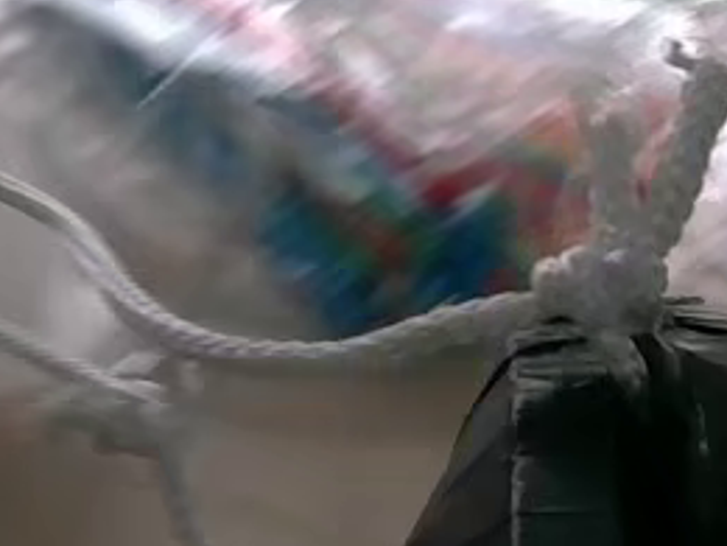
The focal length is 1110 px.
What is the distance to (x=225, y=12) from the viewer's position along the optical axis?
37.8 centimetres

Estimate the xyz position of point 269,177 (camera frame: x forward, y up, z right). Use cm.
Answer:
(34.5, 2.9, -2.8)

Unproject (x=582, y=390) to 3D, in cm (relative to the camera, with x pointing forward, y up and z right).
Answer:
(7.7, -0.8, 1.6)

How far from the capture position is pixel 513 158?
35.4 cm

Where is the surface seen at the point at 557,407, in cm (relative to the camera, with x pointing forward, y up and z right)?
(7.5, -0.9, 1.3)

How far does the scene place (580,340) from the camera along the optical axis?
8.5 centimetres

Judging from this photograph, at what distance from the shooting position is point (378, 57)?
37.2 centimetres

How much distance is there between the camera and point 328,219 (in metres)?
0.338

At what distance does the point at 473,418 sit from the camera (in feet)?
0.272

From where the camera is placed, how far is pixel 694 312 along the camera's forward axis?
0.285ft

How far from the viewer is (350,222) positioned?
0.337 meters

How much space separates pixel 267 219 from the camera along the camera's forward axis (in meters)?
0.345
